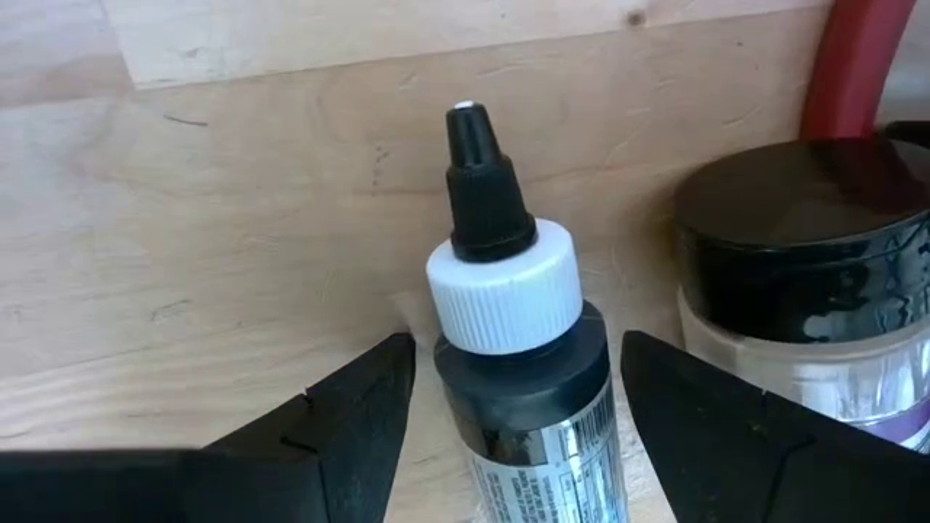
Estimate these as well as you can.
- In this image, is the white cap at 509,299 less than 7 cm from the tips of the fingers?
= yes
